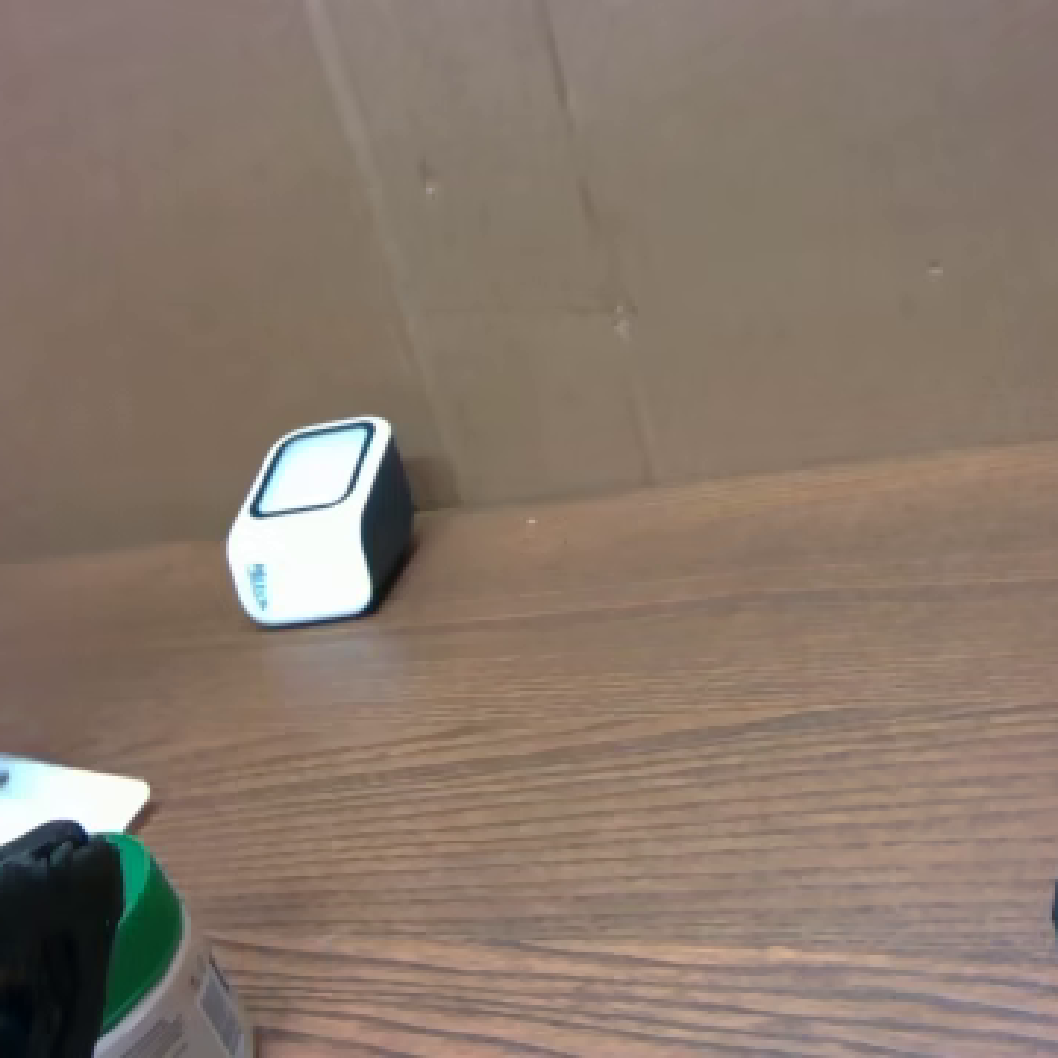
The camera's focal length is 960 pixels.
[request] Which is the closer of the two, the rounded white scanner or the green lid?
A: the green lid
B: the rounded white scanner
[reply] A
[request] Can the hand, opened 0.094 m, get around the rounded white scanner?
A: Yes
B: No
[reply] B
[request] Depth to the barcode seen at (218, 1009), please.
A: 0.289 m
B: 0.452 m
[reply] A
